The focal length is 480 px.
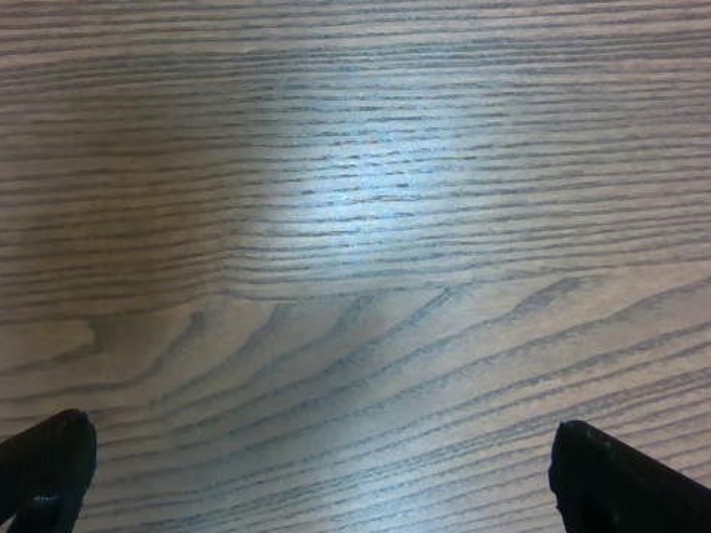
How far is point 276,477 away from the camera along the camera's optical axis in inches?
7.31

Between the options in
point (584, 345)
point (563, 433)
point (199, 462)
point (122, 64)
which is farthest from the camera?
point (584, 345)

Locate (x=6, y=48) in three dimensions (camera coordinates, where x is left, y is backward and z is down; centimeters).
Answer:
(11.6, -15.2, -7.3)

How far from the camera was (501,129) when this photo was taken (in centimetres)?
18.4

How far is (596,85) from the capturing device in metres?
0.188

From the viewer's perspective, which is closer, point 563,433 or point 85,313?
point 563,433

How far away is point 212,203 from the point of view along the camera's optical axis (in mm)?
169

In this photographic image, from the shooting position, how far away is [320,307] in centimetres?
18.0

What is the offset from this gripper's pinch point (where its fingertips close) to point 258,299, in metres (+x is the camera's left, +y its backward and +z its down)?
(0.029, -0.081, -0.022)

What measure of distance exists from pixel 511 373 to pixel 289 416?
0.296 feet

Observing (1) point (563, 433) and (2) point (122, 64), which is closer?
(1) point (563, 433)

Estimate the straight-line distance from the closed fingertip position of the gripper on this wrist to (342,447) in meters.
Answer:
0.101

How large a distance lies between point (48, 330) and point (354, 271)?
113 millimetres

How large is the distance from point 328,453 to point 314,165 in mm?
111

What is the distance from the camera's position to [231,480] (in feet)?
0.600

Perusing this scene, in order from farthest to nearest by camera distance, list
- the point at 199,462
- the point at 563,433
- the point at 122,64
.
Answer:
the point at 199,462 → the point at 122,64 → the point at 563,433

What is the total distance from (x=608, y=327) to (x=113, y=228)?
195 mm

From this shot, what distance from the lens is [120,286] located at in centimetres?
16.7

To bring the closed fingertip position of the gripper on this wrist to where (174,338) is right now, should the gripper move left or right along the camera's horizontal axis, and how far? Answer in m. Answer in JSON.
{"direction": "left", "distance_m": 0.060}

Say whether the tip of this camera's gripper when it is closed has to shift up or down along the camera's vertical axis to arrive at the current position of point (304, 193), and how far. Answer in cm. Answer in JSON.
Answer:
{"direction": "up", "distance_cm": 6.0}

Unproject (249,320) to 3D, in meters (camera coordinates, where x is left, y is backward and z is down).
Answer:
(0.039, -0.176, 0.020)

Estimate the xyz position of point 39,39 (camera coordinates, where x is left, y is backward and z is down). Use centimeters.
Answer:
(10.6, -15.3, -7.6)

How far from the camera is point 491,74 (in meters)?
0.180

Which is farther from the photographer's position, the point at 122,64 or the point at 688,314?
the point at 688,314

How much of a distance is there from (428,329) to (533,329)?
0.043 metres

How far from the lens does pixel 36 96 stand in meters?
0.155

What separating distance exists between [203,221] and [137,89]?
50 mm
